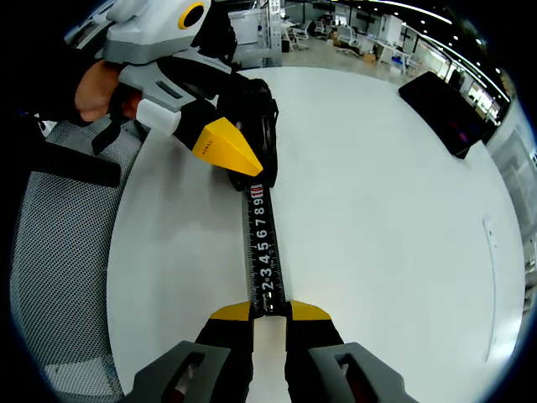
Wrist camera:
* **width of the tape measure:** 23 millimetres
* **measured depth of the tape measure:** 110 millimetres
